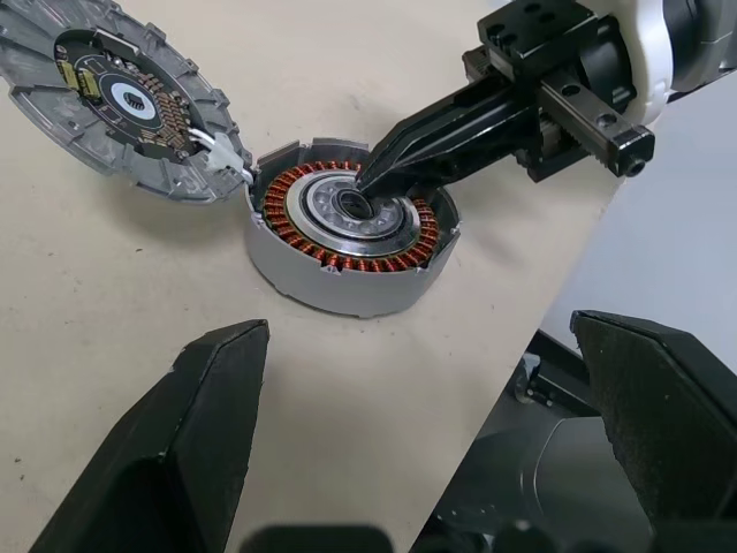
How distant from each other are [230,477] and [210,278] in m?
0.105

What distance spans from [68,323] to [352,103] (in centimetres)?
20.4

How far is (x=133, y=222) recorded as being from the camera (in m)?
0.176

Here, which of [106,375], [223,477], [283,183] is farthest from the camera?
[283,183]

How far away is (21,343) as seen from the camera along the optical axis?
0.136m

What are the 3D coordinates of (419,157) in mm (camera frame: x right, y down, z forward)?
(20, -46, 172)

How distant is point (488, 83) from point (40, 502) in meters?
0.193

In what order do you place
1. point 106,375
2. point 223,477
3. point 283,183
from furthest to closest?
1. point 283,183
2. point 106,375
3. point 223,477

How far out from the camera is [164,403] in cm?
6.5

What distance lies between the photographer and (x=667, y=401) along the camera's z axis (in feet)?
0.232

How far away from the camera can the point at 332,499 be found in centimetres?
13.3

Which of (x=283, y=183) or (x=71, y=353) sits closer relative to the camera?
(x=71, y=353)

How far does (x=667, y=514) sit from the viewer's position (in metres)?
0.071

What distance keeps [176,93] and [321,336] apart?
0.339 feet

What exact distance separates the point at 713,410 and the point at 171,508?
0.076 metres

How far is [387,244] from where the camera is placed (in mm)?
177

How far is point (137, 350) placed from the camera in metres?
0.145

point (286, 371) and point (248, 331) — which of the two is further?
point (286, 371)

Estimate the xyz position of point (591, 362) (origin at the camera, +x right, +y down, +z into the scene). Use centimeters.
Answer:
(4.8, 1.8, 9.7)

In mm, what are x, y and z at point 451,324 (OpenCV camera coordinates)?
(35, 19, 191)

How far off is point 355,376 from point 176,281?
74 millimetres

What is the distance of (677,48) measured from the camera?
16.7cm
